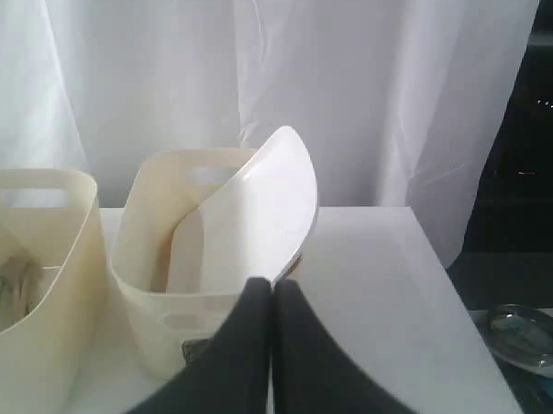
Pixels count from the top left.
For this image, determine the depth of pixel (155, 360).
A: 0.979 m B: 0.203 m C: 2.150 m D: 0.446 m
D
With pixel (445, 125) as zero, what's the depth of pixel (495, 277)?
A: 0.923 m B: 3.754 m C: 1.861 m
A
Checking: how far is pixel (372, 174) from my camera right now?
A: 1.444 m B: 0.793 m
B
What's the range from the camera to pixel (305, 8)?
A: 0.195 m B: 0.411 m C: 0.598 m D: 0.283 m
C
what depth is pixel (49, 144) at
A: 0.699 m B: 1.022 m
A
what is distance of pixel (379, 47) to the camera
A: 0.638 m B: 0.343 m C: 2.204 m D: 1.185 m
A
